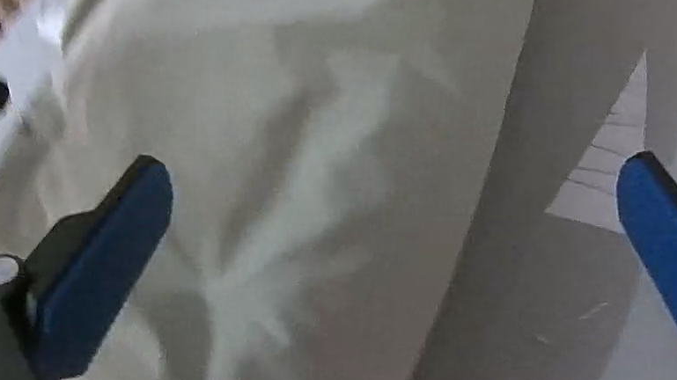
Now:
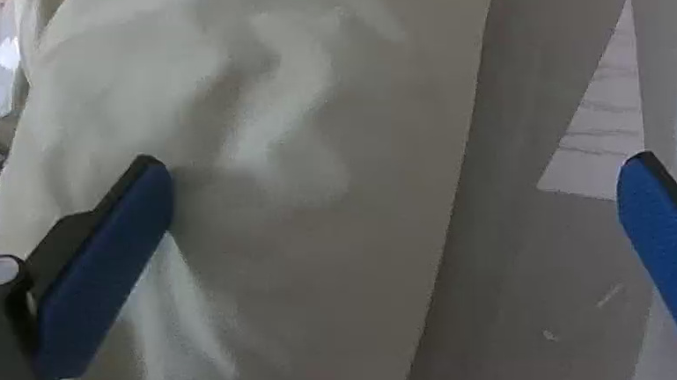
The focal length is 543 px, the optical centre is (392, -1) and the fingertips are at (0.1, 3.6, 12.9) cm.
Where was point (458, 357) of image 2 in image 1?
[462, 348]
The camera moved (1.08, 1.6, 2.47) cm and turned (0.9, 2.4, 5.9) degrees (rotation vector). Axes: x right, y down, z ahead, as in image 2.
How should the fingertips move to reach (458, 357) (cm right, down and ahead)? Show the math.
Match in image 1: (462, 348)
Lens distortion: too large to triangulate
Depth by eye ≈ 13.1 cm
Right of the camera ≈ 1.9 cm
Down from the camera ≈ 10.4 cm
Offset = (right, down, depth) − fingertips = (1.9, 10.4, 13.1) − (0.1, 3.6, 12.9) = (1.8, 6.8, 0.2) cm
Between the fingers? no
